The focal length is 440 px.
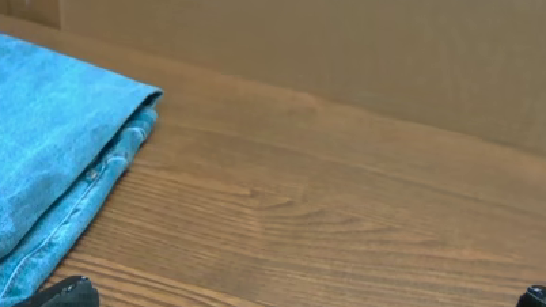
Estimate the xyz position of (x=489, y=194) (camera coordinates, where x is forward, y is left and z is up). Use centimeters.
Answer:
(47.1, -24.0, -4.6)

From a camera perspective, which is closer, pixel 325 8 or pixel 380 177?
pixel 380 177

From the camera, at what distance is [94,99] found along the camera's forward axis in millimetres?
417

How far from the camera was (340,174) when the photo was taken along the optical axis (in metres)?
0.458

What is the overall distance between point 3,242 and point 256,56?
41.3 centimetres

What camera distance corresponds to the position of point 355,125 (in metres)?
0.563

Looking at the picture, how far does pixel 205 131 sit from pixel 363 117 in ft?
0.721

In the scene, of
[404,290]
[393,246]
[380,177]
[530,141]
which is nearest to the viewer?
[404,290]

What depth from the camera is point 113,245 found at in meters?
0.328

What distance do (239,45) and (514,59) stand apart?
1.194 feet

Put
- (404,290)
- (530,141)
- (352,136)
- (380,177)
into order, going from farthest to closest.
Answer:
(530,141) → (352,136) → (380,177) → (404,290)

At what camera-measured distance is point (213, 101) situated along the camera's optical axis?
1.815 feet

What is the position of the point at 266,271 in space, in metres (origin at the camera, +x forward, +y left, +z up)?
(0.328, 0.004, -0.086)

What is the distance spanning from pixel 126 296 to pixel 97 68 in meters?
0.270

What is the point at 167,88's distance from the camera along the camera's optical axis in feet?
1.839

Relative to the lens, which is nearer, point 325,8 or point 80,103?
point 80,103

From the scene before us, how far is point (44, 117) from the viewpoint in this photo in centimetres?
38.6

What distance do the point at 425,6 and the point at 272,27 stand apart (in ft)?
0.657

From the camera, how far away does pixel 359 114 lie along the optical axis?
1.950 ft

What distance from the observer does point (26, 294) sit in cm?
27.2

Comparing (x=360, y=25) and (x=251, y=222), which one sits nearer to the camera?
(x=251, y=222)

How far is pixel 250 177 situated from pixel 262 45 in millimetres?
248

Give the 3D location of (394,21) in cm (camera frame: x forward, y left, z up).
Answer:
(55.1, -15.6, 17.0)
